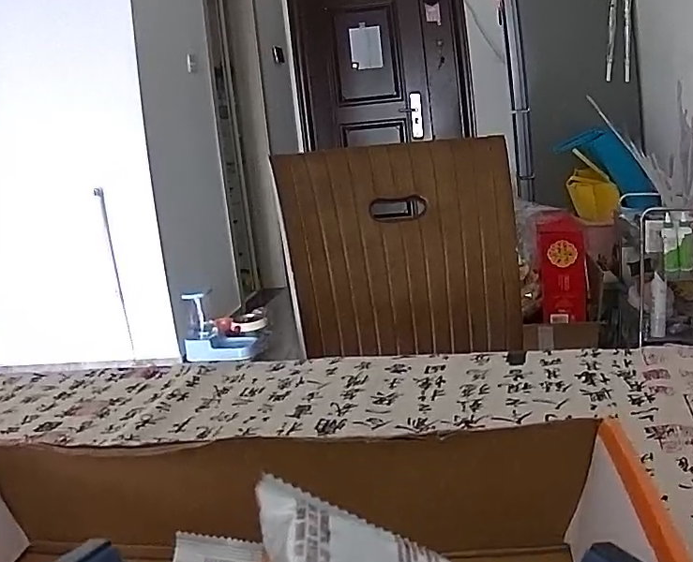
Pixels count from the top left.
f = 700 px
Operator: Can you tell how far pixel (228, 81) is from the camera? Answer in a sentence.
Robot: Seen from the camera, pixel (228, 81) lies at a depth of 3.713 m.
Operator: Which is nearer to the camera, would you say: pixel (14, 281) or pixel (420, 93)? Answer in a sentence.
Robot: In the depth comparison of pixel (14, 281) and pixel (420, 93), the closer one is pixel (14, 281).
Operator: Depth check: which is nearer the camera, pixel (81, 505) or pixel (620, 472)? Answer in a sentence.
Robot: Weighing pixel (81, 505) against pixel (620, 472) for camera distance, the nearer is pixel (620, 472).
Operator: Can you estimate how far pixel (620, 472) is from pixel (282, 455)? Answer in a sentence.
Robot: The segment joining pixel (282, 455) and pixel (620, 472) has a length of 0.145 m.
